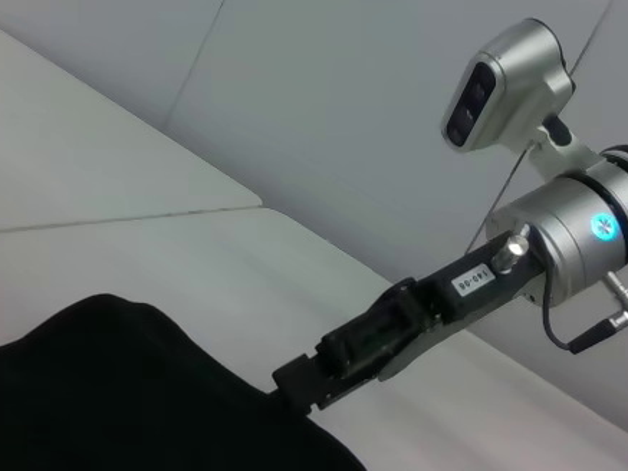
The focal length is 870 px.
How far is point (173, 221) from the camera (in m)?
0.744
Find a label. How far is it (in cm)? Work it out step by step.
Position in the image: (474, 277)
Edges: (455, 289), (489, 270)
Apparent size = √((489 − 455)² + (289 − 270)²) = 39 px
Physical size ≈ 2.2 cm
Depth = focal length × physical size ÷ apparent size = 870 × 2.2 ÷ 39 = 49.1 cm
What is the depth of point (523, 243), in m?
0.473
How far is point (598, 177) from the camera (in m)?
0.497
